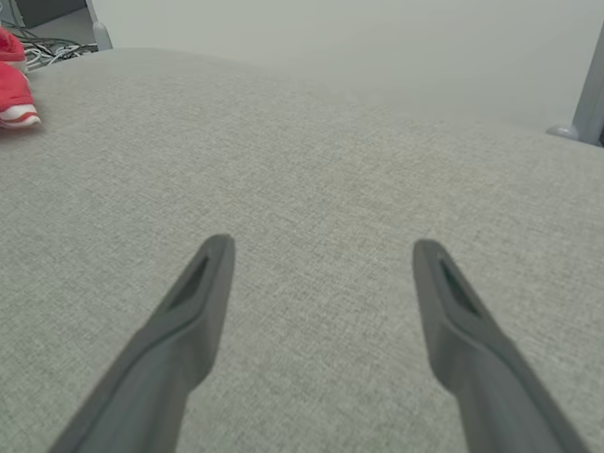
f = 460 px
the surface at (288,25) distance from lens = 708mm
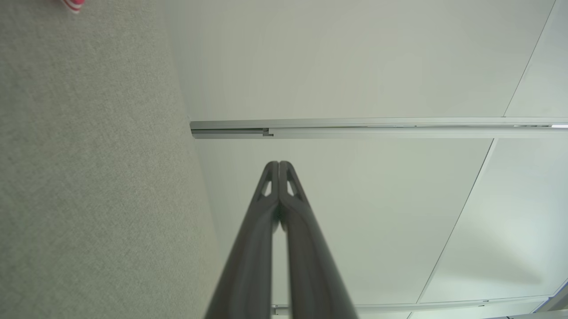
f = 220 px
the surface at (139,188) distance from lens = 221mm
